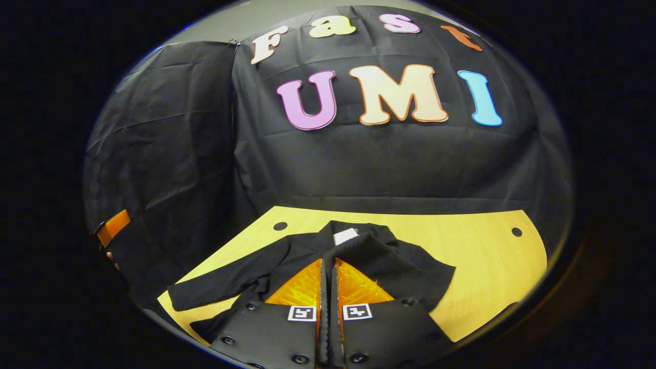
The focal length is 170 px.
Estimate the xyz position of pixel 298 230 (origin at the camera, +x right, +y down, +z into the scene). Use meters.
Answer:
(-0.091, 0.114, 0.559)

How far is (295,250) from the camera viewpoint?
0.456 m

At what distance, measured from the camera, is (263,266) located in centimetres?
39.2

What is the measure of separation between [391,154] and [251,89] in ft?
2.655

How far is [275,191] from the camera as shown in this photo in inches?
36.68

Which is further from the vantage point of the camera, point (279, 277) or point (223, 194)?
point (223, 194)

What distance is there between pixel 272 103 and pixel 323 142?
0.349m

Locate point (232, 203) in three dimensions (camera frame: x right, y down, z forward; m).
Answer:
(-0.520, 0.020, 0.850)

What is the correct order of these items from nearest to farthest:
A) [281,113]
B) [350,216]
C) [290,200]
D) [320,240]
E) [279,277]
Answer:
[279,277]
[320,240]
[350,216]
[281,113]
[290,200]

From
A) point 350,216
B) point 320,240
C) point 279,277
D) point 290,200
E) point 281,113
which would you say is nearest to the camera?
point 279,277

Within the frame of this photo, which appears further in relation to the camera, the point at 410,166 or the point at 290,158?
the point at 290,158

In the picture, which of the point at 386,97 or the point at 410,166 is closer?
the point at 386,97

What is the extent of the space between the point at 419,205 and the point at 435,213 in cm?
9.7

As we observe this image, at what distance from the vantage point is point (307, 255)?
0.426 m

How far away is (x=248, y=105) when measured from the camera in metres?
0.718

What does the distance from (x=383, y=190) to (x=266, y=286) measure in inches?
24.01

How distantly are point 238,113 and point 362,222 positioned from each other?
0.921 metres

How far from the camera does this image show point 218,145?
71.9cm

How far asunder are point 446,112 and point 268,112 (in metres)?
0.800

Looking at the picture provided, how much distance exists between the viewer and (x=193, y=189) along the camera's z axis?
614mm

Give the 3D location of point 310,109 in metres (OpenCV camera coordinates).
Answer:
(-0.062, -0.456, 0.651)

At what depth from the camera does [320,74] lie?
53.8 centimetres

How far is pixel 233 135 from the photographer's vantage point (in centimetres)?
79.9
